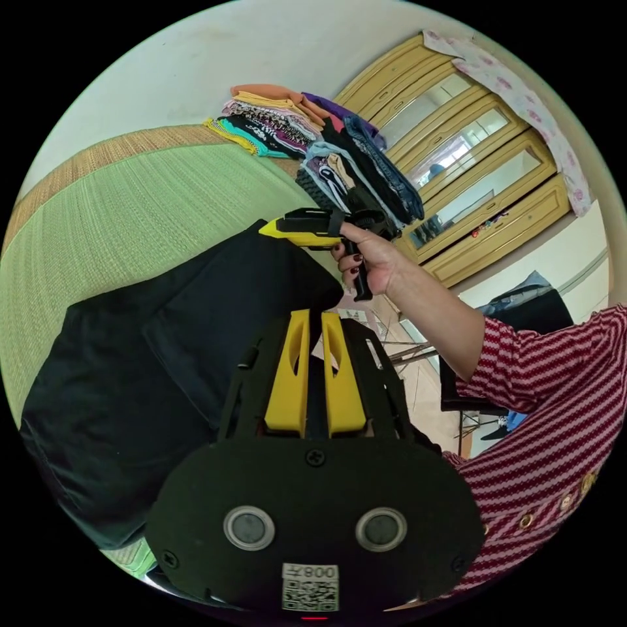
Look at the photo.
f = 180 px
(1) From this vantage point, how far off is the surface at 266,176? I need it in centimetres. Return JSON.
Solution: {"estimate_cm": 48.0}
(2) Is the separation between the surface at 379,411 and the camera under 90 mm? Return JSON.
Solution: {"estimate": true}
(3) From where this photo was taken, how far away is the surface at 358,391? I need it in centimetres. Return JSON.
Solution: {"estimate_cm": 7.4}
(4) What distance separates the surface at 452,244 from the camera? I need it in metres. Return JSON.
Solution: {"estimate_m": 1.193}
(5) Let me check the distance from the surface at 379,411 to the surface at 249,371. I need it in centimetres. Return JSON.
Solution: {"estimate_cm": 5.9}
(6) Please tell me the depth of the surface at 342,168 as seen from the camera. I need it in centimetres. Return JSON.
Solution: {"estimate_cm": 45.2}
